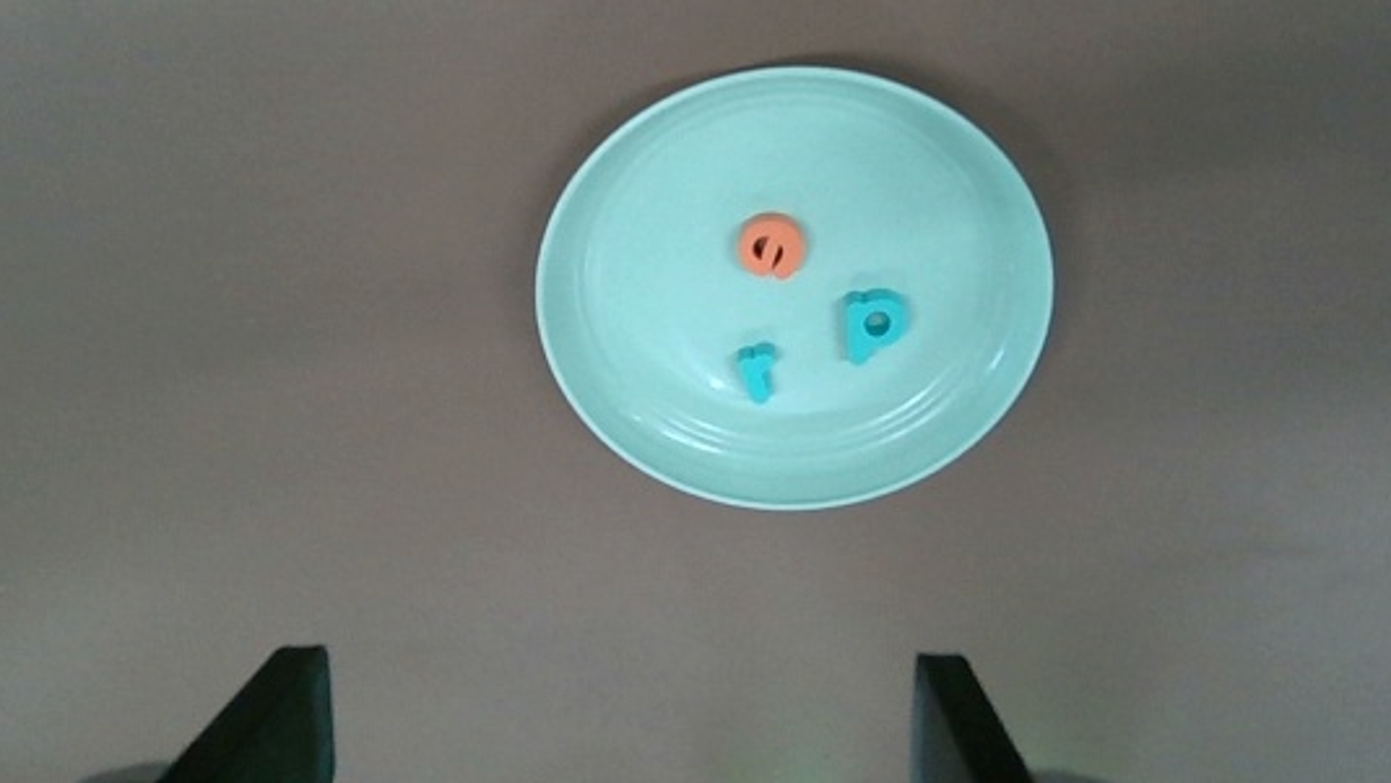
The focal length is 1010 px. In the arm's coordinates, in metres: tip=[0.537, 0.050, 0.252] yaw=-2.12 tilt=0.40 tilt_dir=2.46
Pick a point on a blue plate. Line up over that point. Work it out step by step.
Blue plate: at (913, 214)
Going straight down, the gripper lands at: (696, 147)
Offset right in the picture ≈ 0.084 m
Offset up in the picture ≈ -0.027 m
Picture right, in the arm's axes = (cos(yaw), sin(yaw)) = (cos(-2.12), sin(-2.12)) = (-0.522, -0.853)
Picture up, in the arm's axes = (-sin(yaw), cos(yaw)) = (0.853, -0.522)
Move = offset right * picture right + offset up * picture up = 0.084 * (-0.522, -0.853) + (-0.027) * (0.853, -0.522) = (-0.067, -0.058) m
Target = tip + move = (0.537, 0.050) + (-0.067, -0.058) = (0.470, -0.008) m
Distance to move = sqrt((-0.067)^2 + (-0.058)^2) = 0.089 m
Lined up before the move (within 0.02 m)? 0.089 >= 0.02, so no
